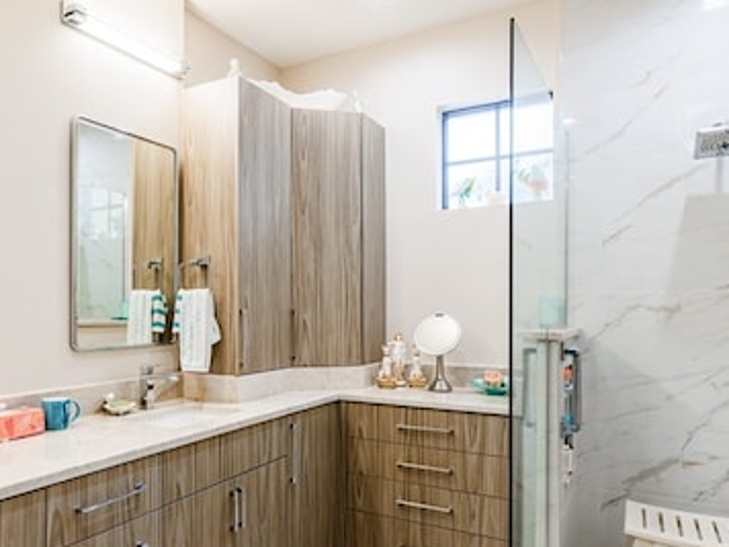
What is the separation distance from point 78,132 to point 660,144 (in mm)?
2558

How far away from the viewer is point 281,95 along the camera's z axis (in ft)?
10.4

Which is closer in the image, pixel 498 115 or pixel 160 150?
pixel 160 150

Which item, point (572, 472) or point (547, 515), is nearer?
point (547, 515)

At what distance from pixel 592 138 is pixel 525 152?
990 mm

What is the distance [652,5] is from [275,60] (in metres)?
1.93

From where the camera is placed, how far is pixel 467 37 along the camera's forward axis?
3360 millimetres

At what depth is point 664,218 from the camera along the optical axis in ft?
9.71

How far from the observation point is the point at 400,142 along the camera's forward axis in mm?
3454

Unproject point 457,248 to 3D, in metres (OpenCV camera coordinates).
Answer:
(0.46, -0.12, 3.28)

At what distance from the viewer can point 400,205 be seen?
3423mm

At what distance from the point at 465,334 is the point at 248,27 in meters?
2.01

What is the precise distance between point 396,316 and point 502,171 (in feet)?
3.10

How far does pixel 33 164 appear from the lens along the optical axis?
6.58 ft

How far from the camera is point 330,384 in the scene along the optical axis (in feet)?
10.0

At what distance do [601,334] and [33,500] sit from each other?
2580mm

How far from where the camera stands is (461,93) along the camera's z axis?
3340 millimetres

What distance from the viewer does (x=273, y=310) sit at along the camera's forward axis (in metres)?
2.85

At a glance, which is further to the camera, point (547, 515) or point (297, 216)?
point (297, 216)

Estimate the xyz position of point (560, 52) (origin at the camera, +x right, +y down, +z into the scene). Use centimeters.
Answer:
(92, -107, 320)

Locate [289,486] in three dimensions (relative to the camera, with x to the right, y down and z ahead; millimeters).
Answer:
(-321, 901, 2391)
